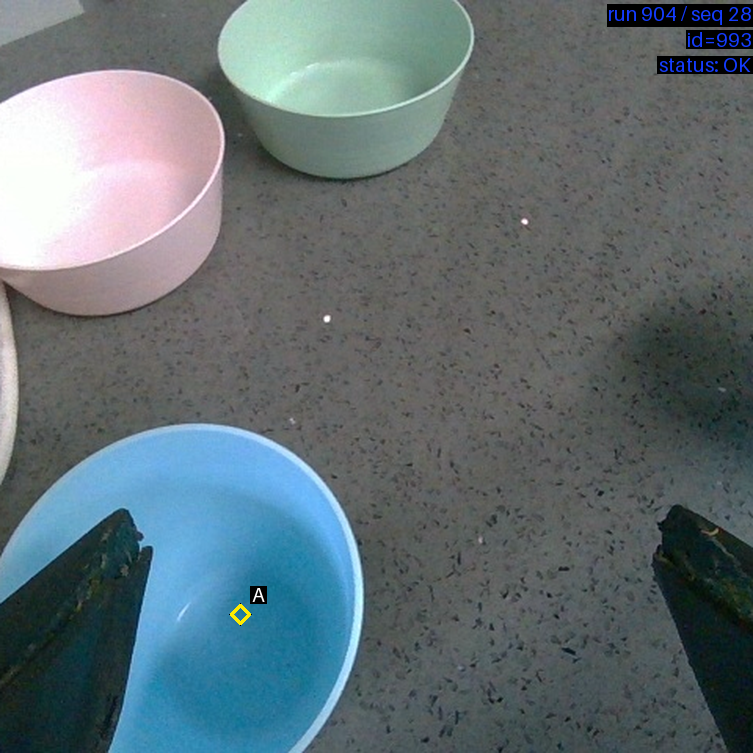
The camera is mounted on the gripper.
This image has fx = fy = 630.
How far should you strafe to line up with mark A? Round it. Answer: left: 4 centimeters
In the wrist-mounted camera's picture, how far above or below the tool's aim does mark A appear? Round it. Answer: down: 10 centimeters
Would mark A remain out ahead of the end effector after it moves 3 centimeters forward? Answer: yes
